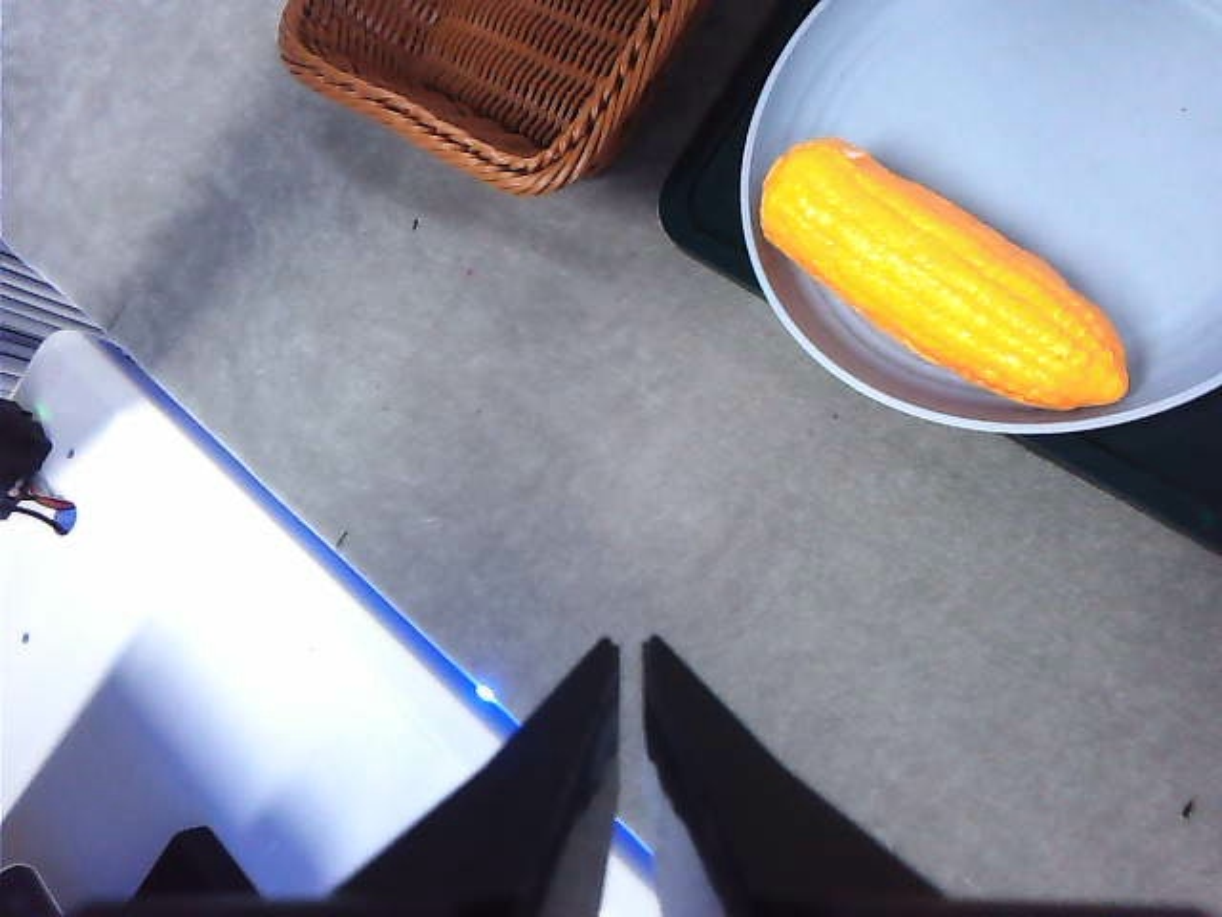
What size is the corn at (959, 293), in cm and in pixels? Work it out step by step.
Actual span ≈ 13.5 cm
Edge pixels: (770, 174), (1122, 396)
Span in pixels = √((1122 − 770)² + (396 − 174)²) = 416 px
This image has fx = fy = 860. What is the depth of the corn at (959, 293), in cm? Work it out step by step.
Depth = focal length × actual span / span in pixels = 860 × 13.5 / 416 = 27.9 cm
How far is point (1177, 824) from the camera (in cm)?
26.3
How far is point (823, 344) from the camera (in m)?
0.308
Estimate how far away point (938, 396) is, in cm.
29.4
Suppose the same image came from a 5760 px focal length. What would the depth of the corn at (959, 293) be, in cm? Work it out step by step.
Depth = focal length × actual span / span in pixels = 5760 × 13.5 / 416 = 186.9 cm
